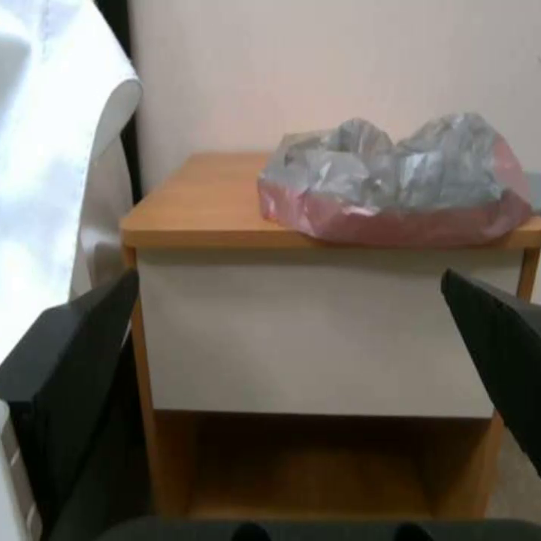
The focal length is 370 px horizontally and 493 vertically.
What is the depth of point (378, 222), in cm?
28.7
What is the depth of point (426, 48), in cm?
57.4
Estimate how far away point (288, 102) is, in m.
0.610
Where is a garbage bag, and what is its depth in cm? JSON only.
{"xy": [448, 186], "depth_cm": 27.5}
